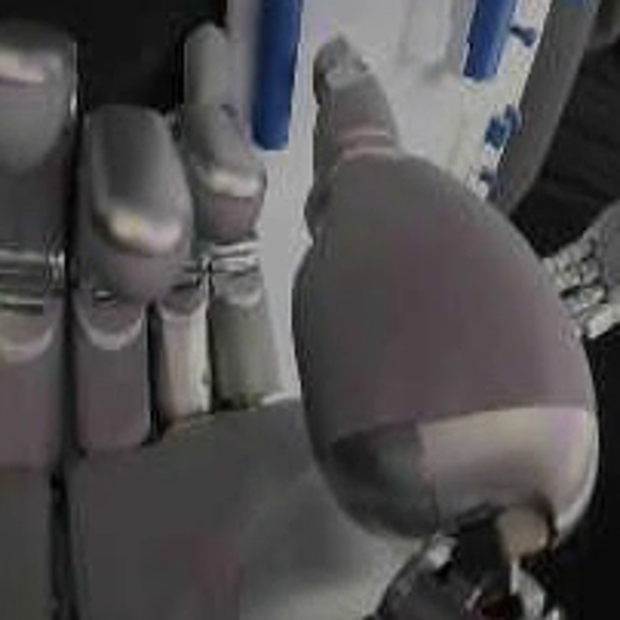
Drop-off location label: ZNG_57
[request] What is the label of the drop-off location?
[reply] ZNG_57
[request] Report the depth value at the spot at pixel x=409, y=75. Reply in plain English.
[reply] The spot at pixel x=409, y=75 sits about 20.0 centimeters away.
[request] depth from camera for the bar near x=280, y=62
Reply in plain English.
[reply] I'd estimate 11.9 centimeters.
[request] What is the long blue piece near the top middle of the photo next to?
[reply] It is next to the robot's thumb, in front of a white surface.
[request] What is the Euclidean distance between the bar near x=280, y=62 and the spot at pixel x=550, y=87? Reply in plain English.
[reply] The distance is about 56.3 centimeters.
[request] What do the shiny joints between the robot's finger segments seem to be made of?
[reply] They seem to be made of metal.
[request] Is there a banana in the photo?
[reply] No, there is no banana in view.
